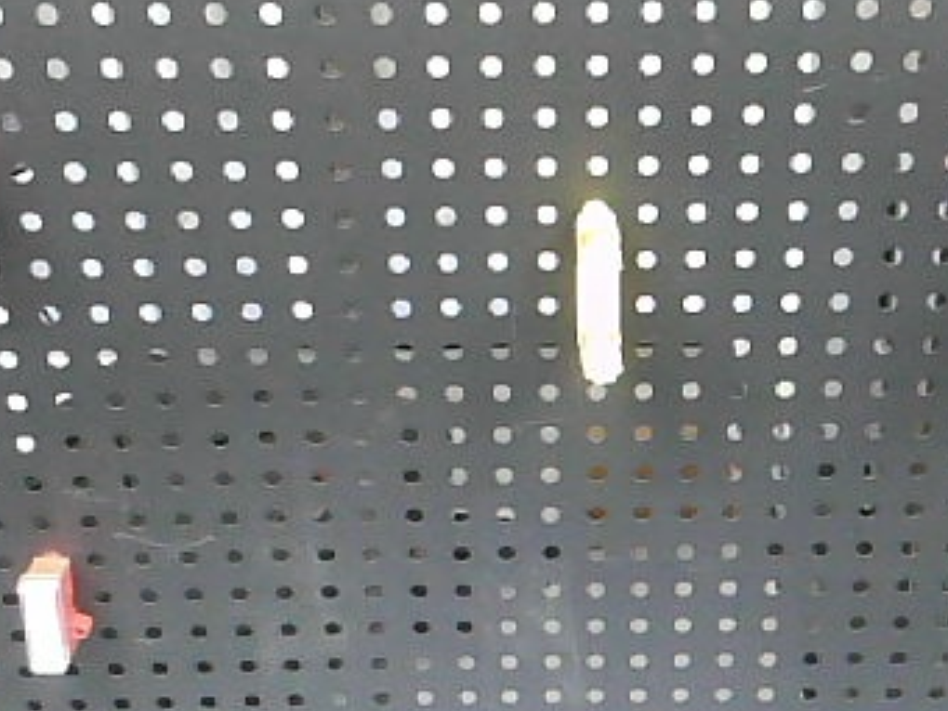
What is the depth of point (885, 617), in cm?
49.5
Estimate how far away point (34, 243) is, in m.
0.427
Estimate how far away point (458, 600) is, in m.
0.491
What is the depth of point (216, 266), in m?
0.430
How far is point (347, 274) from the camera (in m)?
0.435
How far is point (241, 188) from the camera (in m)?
0.419
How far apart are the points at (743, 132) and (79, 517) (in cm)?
26.0
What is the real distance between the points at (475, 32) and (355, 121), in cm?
4.5
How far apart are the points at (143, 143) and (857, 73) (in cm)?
21.5
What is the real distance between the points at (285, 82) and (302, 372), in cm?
9.6
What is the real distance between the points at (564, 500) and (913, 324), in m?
0.131
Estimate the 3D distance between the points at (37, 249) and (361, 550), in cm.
14.6
